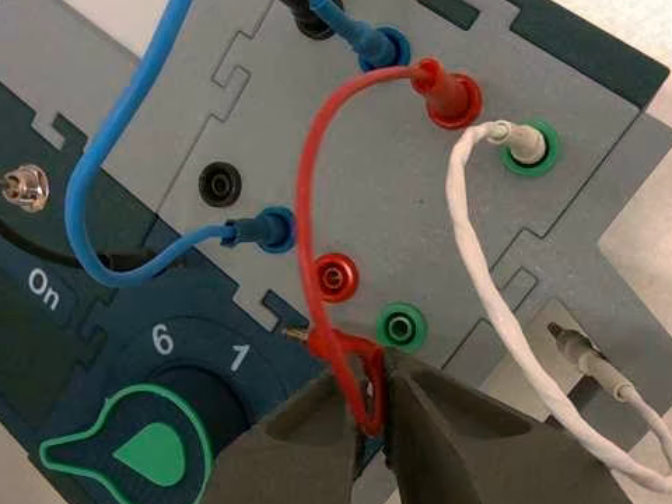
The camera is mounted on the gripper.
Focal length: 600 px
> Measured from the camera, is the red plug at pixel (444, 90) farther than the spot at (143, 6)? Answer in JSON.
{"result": false}
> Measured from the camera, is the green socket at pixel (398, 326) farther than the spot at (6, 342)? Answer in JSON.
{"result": false}
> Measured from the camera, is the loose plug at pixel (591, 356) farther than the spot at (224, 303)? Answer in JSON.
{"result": false}
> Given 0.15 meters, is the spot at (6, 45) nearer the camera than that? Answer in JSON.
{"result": false}
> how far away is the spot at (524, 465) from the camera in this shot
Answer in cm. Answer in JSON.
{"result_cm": 7.9}
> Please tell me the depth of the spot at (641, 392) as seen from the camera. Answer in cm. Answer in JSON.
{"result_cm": 14.0}
